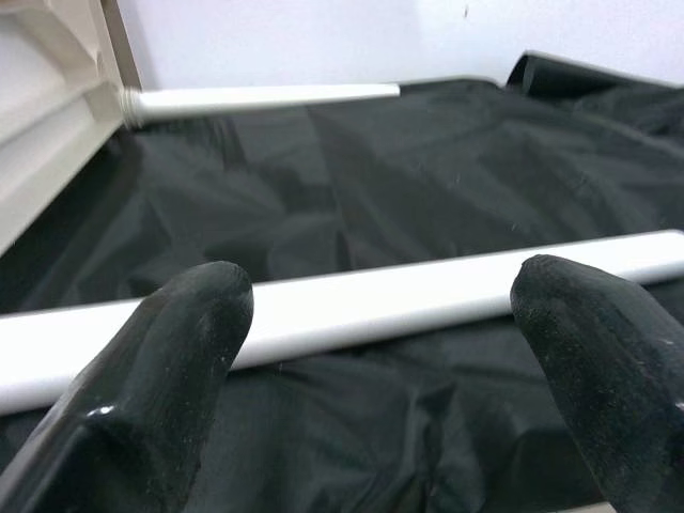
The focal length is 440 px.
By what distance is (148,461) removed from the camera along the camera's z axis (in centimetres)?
5.9

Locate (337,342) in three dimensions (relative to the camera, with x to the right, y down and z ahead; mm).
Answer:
(-3, 36, 180)

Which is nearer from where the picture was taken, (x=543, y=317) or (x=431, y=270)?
(x=543, y=317)

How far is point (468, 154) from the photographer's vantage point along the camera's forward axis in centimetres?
39.4

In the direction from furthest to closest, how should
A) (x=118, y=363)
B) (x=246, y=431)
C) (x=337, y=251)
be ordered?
(x=337, y=251)
(x=246, y=431)
(x=118, y=363)

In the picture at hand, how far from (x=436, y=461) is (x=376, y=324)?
56 millimetres

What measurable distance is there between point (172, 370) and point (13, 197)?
27.3cm

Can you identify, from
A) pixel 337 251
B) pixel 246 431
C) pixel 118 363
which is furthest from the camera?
pixel 337 251

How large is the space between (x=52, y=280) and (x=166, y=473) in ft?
0.68

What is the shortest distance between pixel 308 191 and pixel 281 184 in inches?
1.05

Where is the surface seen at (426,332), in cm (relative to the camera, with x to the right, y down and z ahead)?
(3.6, 3.3, 18.7)

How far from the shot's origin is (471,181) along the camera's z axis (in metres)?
0.34

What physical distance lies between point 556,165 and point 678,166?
101 mm

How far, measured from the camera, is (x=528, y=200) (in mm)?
307

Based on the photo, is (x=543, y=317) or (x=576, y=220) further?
(x=576, y=220)

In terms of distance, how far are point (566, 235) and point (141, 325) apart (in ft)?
0.86

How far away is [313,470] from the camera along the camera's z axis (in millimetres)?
150

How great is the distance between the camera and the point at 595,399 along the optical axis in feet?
0.23

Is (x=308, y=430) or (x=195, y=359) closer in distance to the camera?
(x=195, y=359)

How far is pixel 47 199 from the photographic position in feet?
0.98

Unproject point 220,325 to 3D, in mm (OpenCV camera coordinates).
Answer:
(-23, 13, 81)

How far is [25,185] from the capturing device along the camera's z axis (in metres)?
0.28

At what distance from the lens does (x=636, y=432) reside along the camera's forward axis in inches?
2.43
